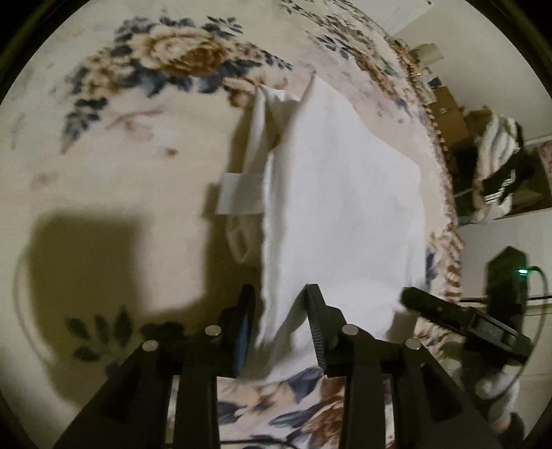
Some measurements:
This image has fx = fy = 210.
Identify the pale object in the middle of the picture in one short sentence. It is a folded white piece of cloth, likely a garment.
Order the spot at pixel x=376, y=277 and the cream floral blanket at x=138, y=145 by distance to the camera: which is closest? the cream floral blanket at x=138, y=145
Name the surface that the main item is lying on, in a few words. A floral-patterned bedspread
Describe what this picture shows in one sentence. A black gripper reaches toward a folded white piece of fabric lying on a cream cover with a blue and brown floral pattern.
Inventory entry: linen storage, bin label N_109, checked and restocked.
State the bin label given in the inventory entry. N_109
